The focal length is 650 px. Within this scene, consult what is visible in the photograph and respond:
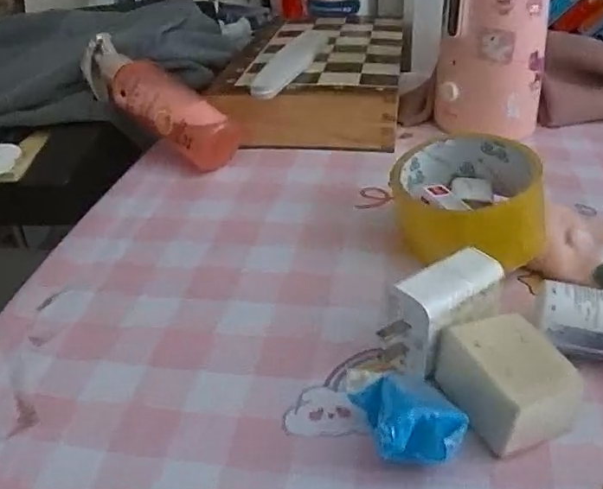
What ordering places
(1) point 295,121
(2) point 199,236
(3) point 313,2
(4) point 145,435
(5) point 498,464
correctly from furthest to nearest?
(3) point 313,2
(1) point 295,121
(2) point 199,236
(4) point 145,435
(5) point 498,464

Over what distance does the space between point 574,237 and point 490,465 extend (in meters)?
0.17

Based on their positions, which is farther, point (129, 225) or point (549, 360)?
point (129, 225)

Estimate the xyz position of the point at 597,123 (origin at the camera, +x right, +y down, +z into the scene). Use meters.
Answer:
(0.267, -0.122, 0.548)

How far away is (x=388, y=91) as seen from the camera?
0.47 metres

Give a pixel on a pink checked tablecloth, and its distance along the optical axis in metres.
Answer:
(166, 365), 0.297 metres

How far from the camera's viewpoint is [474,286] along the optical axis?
27.0 cm

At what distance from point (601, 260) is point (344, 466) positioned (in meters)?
0.19

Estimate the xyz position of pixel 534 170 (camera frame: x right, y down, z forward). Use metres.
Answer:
(0.123, -0.043, 0.331)

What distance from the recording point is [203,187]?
447 mm

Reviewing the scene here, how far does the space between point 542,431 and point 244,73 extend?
38.1 cm

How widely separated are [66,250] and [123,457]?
0.18m

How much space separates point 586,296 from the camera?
275 millimetres

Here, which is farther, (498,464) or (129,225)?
(129,225)

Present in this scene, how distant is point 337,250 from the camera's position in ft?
1.22

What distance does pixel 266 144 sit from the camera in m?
0.49

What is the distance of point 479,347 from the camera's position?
25.1 cm

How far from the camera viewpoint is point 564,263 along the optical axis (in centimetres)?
33.0
